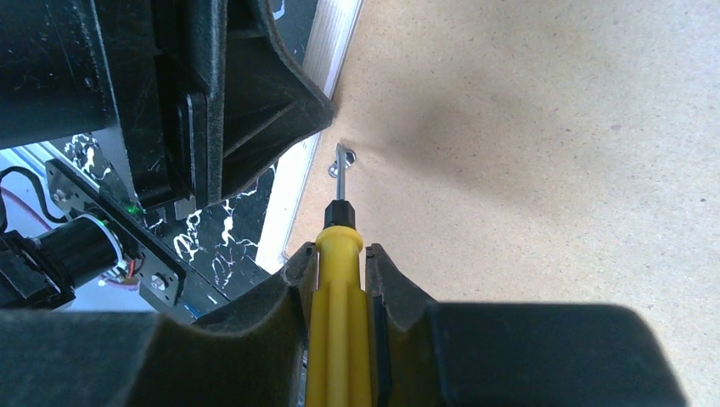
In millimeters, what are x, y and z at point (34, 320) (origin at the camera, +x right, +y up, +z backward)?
(-29, -10, -33)

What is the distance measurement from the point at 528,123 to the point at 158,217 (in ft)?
1.066

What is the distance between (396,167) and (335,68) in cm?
5.7

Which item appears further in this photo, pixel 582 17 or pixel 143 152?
pixel 582 17

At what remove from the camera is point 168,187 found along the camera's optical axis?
0.391 feet

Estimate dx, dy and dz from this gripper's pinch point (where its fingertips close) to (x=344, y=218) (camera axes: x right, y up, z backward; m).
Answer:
(0.001, 0.013, -0.004)

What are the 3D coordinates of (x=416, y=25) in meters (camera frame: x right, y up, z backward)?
(0.024, 0.077, -0.155)

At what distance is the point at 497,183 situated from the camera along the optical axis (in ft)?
0.555

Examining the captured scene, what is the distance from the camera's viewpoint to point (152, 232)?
36.4cm

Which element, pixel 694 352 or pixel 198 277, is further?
pixel 198 277

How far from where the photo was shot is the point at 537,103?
14.7cm

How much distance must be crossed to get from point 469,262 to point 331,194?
87mm

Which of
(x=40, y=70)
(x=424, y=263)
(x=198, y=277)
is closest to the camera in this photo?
(x=40, y=70)

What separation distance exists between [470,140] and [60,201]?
46.4cm

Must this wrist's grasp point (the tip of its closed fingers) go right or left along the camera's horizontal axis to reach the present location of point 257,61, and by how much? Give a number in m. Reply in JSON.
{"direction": "left", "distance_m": 0.027}

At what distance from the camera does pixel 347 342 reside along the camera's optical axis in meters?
0.108

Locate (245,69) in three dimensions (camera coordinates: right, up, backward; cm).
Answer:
(-3.9, 4.7, -12.4)

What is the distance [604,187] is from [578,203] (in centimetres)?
1.2

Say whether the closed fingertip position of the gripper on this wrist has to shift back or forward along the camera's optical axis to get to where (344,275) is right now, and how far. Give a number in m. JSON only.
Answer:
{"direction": "back", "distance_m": 0.023}

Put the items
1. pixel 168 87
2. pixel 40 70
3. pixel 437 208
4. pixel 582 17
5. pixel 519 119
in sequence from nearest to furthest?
pixel 40 70 < pixel 168 87 < pixel 582 17 < pixel 519 119 < pixel 437 208

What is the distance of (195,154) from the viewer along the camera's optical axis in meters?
0.115

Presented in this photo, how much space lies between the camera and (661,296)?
158 mm

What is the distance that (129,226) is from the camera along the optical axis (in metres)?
0.376

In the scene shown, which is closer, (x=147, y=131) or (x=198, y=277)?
(x=147, y=131)

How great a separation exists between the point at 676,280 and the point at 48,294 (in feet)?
1.436

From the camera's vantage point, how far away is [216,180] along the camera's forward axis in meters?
0.129

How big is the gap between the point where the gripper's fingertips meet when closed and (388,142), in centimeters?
6.6
